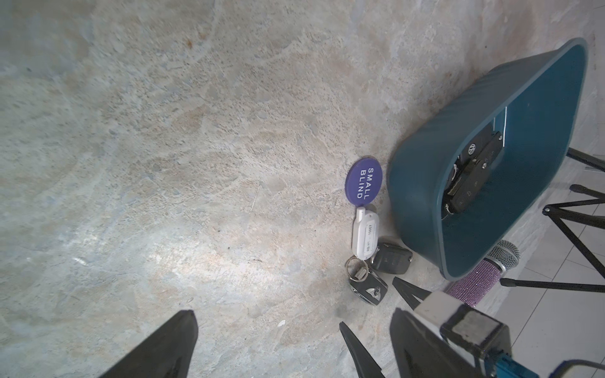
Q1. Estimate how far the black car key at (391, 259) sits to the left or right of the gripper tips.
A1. 12 centimetres to the right.

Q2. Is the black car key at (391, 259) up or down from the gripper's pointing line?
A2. Down.

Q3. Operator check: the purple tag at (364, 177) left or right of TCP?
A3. Right.

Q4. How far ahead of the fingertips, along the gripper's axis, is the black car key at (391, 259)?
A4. ~13 centimetres.

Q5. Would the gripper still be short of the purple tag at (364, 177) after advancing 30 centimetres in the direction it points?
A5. No.

